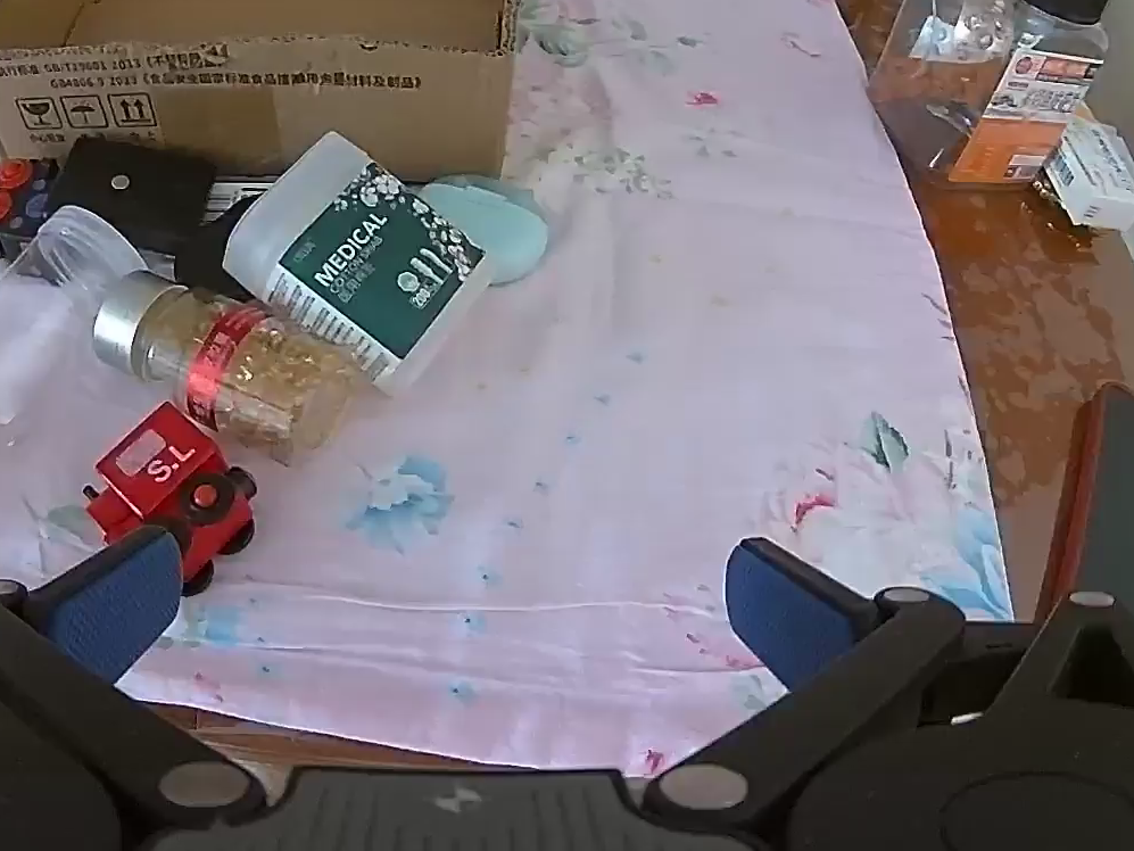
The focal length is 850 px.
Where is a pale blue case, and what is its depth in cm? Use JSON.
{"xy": [503, 230], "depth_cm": 34.1}
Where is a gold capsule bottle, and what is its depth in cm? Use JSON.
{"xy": [236, 361], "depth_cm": 27.3}
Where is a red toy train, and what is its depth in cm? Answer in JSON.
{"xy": [173, 480], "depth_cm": 26.4}
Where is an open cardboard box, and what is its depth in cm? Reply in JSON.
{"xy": [247, 93], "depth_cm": 33.4}
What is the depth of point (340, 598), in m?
0.271
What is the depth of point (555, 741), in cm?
24.4
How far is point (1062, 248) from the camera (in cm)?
38.7
